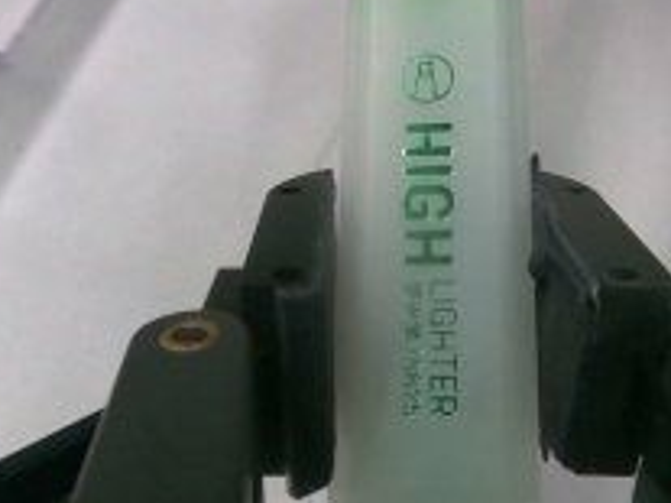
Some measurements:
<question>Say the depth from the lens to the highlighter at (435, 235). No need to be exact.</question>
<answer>about 3 inches</answer>
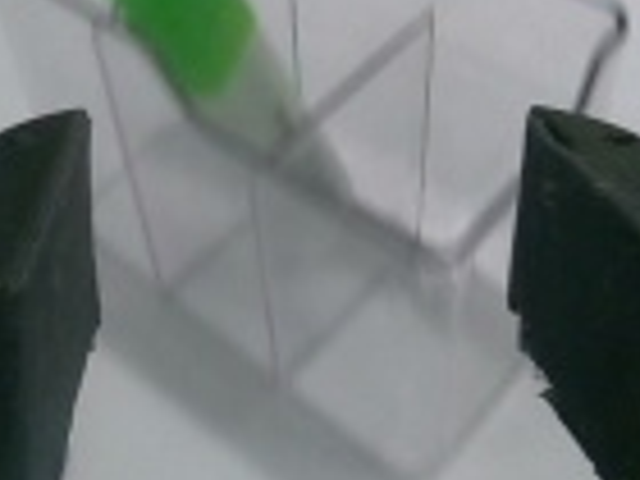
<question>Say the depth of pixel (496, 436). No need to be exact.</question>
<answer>about 10 inches</answer>
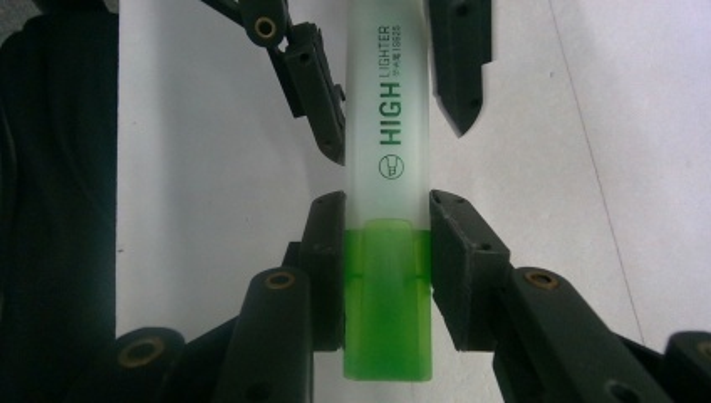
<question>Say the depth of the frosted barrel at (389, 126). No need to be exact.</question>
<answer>about 3 inches</answer>
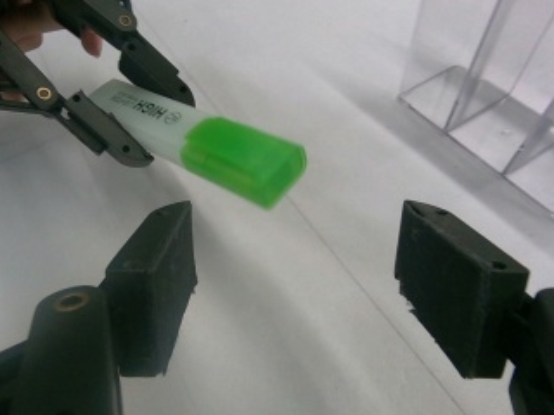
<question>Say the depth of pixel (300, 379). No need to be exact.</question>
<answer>about 6 inches</answer>
